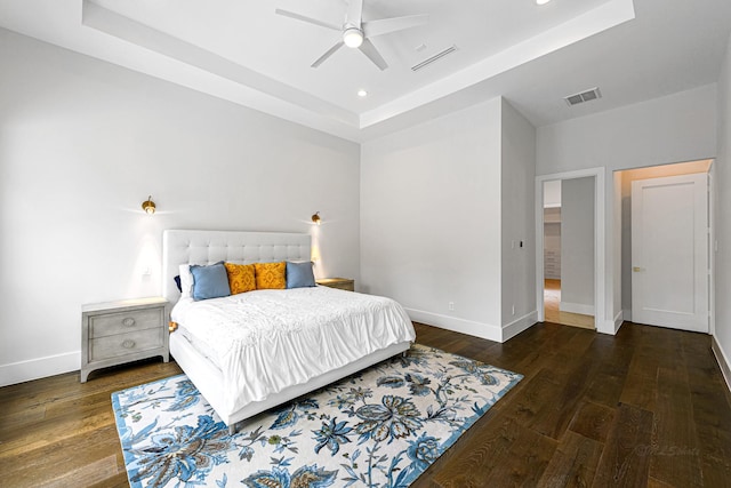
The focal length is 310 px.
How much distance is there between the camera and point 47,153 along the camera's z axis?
2957 mm

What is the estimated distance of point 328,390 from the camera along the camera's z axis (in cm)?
270

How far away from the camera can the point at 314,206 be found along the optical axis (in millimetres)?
5188

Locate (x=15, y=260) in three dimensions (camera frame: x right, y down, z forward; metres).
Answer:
(-3.19, 0.15, 2.82)

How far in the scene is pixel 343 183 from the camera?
5.61 meters

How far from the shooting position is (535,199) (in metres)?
4.96

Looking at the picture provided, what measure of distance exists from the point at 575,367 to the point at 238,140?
192 inches

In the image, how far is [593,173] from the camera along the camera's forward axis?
4488 millimetres

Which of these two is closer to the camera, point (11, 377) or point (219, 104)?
point (11, 377)

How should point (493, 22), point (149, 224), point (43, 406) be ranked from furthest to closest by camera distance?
1. point (149, 224)
2. point (493, 22)
3. point (43, 406)

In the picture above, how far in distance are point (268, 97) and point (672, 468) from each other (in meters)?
4.96

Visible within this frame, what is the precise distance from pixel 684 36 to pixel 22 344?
6666mm

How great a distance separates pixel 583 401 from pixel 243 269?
365cm

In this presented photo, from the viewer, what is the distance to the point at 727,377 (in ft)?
9.20

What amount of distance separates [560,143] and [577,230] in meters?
1.74

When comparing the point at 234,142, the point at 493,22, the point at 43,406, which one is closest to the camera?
the point at 43,406

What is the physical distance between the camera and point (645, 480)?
5.54ft

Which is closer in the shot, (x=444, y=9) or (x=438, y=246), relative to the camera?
(x=444, y=9)

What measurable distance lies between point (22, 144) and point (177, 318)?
2.11m

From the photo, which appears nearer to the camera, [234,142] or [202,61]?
[202,61]

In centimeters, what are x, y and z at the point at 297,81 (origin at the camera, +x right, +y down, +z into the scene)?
(-89, -213, 405)

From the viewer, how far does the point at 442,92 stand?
397 cm

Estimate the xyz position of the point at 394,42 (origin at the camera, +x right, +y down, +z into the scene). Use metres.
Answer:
(0.31, -2.11, 3.24)
